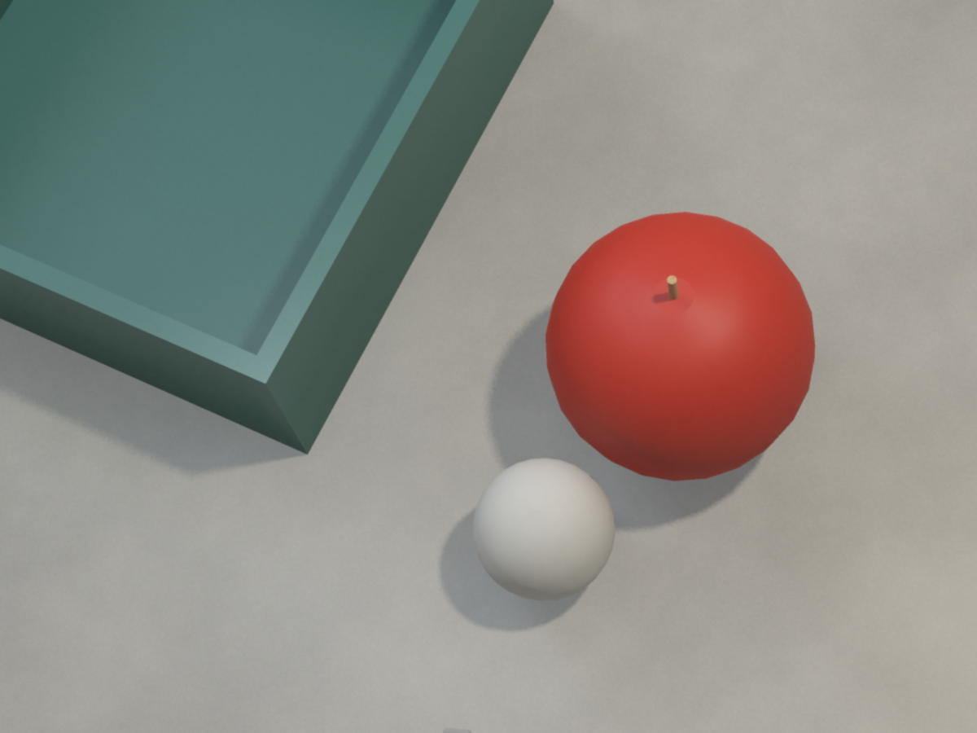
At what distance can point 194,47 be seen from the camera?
0.704m

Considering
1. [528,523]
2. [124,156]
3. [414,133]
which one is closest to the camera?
[528,523]

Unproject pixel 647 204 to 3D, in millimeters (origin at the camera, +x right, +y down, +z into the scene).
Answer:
(49, -50, 665)

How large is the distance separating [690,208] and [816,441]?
84mm

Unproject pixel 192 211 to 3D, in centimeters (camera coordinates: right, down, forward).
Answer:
(-9.3, -4.9, 68.1)

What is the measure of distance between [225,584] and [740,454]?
0.157 m

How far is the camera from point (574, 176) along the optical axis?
2.204 ft

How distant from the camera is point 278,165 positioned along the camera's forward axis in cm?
68.3

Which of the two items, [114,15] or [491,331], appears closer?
[491,331]

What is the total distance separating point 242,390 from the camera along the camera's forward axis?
24.21 inches

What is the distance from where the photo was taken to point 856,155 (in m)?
0.662

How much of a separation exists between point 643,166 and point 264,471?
14.9cm

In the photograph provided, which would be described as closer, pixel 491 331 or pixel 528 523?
pixel 528 523

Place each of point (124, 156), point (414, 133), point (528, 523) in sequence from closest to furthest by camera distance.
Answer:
point (528, 523) → point (414, 133) → point (124, 156)

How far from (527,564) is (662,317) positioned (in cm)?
7.7

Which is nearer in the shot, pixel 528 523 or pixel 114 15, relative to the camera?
pixel 528 523

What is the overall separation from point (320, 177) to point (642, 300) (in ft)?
0.473

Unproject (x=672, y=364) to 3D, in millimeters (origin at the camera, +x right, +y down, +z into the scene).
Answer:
(48, -1, 573)

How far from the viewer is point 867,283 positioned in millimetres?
646

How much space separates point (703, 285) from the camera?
0.578 meters

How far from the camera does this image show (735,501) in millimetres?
626

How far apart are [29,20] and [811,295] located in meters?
0.273

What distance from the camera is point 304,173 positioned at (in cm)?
68.1
